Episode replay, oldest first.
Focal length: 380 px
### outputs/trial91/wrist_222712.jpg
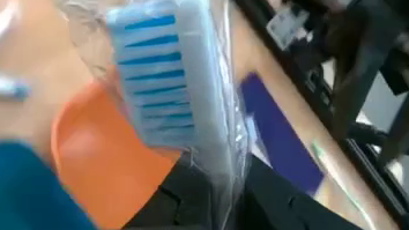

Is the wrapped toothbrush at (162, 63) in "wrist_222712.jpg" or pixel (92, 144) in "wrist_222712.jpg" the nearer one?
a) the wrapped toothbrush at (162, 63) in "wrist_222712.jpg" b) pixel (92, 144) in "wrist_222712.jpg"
a

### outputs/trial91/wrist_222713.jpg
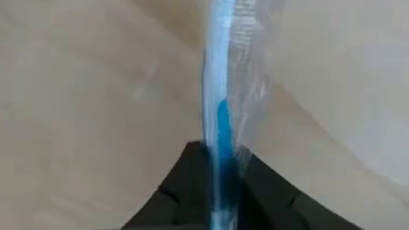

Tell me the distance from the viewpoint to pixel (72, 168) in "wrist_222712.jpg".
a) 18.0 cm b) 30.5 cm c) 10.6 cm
b

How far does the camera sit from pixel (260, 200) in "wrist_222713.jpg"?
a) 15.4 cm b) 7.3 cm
b

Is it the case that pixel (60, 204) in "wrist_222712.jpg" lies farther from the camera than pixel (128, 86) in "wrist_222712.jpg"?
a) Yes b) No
a

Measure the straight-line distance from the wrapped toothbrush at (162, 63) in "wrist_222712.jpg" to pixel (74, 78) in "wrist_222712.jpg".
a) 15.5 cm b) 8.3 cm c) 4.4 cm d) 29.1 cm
d

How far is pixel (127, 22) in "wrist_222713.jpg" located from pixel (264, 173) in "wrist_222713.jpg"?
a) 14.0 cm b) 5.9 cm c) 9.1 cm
b

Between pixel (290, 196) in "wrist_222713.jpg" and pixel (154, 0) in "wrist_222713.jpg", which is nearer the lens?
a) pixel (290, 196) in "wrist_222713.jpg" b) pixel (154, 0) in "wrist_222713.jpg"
a

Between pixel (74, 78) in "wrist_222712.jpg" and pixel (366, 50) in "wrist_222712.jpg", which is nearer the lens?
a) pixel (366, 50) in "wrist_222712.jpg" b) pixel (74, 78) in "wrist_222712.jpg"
a

